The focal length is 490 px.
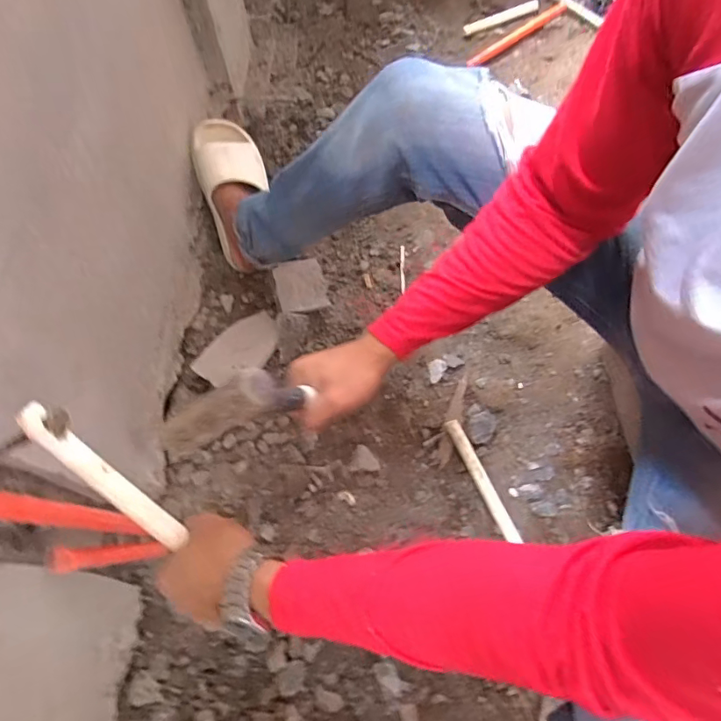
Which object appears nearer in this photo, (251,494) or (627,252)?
(627,252)

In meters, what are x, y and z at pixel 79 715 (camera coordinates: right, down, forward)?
(-0.306, 0.386, 0.534)

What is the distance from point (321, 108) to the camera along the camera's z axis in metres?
1.123

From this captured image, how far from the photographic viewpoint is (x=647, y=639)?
246mm

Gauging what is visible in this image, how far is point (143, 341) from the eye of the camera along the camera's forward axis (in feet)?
2.296

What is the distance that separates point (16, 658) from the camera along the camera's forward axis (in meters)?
0.444

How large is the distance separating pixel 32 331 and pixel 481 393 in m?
0.617

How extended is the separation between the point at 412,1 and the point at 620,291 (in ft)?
3.927

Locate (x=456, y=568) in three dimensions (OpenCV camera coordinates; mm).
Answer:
(66, 144, 340)

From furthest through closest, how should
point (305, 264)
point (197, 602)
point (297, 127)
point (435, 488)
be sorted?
point (297, 127), point (305, 264), point (435, 488), point (197, 602)

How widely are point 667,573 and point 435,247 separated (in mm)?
731

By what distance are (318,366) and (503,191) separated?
0.232 meters

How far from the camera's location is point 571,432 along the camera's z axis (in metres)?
0.761

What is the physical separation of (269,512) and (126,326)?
1.112 feet

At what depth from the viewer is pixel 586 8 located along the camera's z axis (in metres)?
1.167

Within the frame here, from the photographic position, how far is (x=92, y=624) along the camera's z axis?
1.850ft

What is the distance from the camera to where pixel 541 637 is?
0.942 feet

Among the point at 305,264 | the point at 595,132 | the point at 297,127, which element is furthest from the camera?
the point at 297,127

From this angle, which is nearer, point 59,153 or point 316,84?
point 59,153

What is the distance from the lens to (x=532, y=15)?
1.183 metres

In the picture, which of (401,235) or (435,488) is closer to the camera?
(435,488)

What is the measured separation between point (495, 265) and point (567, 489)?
1.507 feet

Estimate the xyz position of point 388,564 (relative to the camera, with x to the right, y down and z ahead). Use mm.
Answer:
(20, 146, 352)
